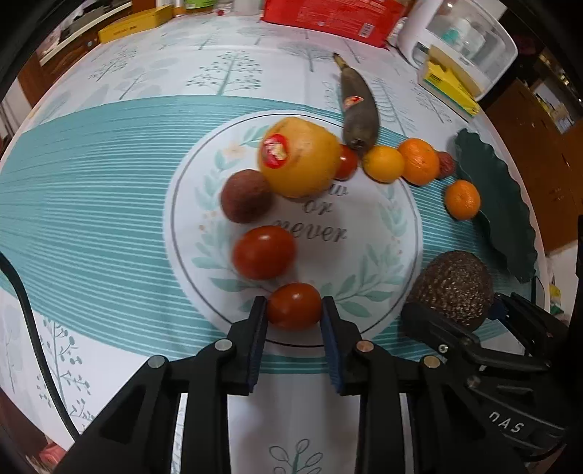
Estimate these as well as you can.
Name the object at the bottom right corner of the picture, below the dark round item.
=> Part of the black robotic gripper
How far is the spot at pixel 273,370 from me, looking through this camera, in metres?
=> 0.117
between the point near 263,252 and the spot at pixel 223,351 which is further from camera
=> point near 263,252
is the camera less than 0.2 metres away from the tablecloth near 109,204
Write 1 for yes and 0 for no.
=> 1
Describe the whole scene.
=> A black gripper reaches over a table covered with a striped, leaf-patterned cloth, with a small reddish-orange round item between its fingertips. More round, fruit-like items in red, orange and brown are scattered nearby, along with a dark elongated item. Red and yellow packages and a clear container sit toward the far edge of the table.
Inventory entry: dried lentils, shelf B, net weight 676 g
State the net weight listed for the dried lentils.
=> The listed net weight of the dried lentils is 676 g.
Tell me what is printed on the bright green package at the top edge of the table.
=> The package at the top edge is red, not bright green, and its print is too small to read clearly.
